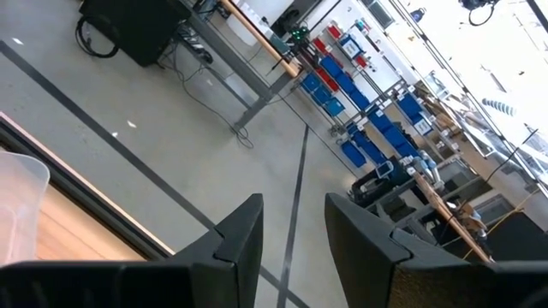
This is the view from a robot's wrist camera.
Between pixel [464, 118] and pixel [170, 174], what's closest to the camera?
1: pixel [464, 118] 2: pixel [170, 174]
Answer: 2: pixel [170, 174]
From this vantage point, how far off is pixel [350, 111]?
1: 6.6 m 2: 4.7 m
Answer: 2: 4.7 m
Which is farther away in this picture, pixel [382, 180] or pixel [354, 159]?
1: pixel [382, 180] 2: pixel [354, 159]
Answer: 2: pixel [354, 159]
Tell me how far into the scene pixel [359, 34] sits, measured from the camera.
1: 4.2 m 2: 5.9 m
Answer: 1: 4.2 m
